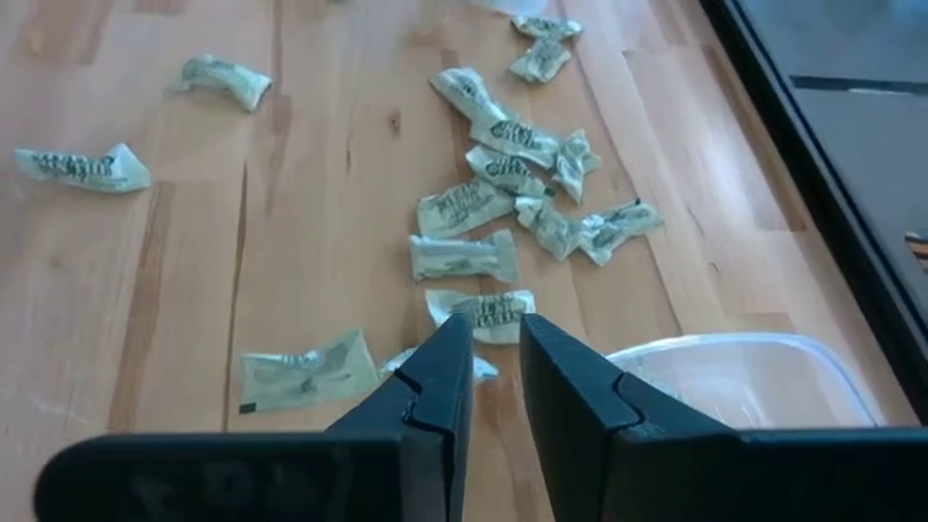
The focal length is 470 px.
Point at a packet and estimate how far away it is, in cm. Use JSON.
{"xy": [498, 309], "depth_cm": 23.5}
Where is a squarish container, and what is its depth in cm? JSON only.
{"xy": [761, 379], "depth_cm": 25.1}
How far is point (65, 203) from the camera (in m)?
0.231
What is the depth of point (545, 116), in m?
0.314
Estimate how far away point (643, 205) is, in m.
0.280
